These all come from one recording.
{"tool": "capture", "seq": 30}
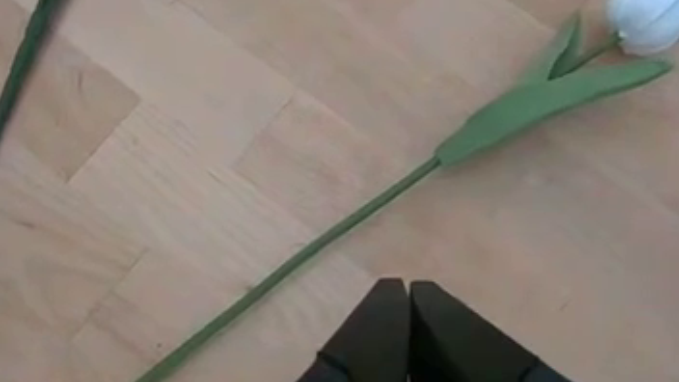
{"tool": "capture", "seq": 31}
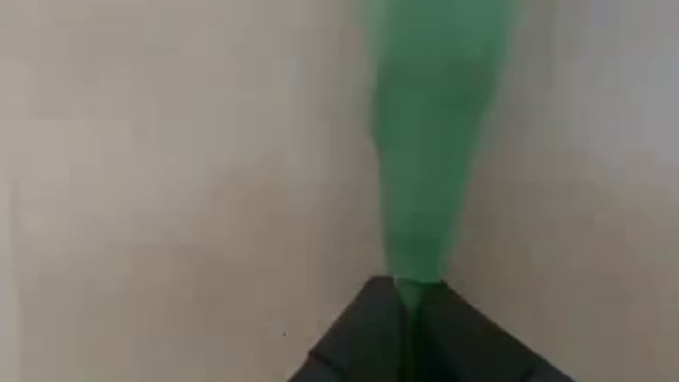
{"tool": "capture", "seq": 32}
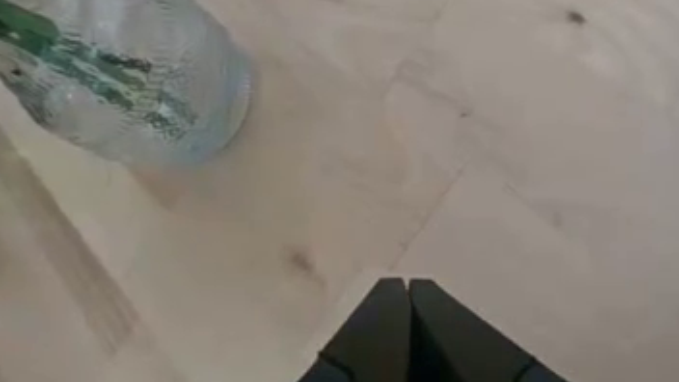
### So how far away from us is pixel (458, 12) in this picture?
22.5cm

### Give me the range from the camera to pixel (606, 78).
19.4cm

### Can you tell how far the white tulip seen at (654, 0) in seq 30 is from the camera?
25.4cm

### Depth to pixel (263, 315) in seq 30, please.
24.6cm

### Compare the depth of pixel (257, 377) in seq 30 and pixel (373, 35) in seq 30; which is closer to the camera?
pixel (257, 377) in seq 30

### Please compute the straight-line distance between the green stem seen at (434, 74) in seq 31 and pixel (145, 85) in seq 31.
5.1cm

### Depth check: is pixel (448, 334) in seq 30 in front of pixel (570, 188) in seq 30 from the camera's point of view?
yes

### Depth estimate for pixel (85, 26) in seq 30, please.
28.4cm

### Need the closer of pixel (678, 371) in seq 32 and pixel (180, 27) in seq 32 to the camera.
pixel (678, 371) in seq 32

